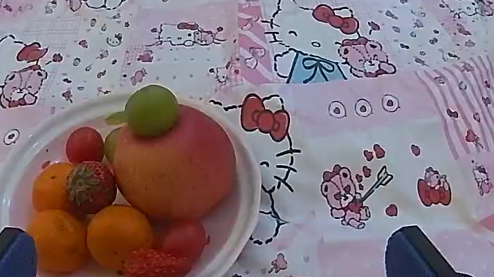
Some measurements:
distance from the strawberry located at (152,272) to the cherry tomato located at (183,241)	36 millimeters
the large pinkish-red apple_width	78 millimeters
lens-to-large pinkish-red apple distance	254 millimeters
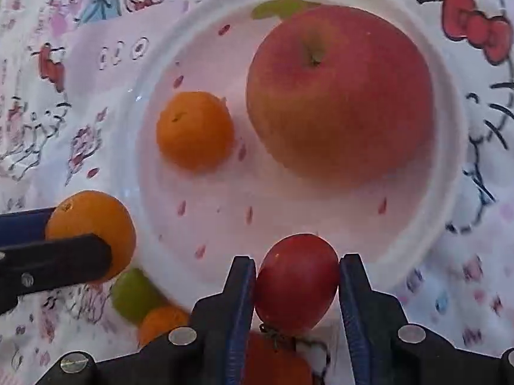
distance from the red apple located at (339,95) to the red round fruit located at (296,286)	66 millimeters
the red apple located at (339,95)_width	75 millimeters
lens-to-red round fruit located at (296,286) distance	115 millimeters
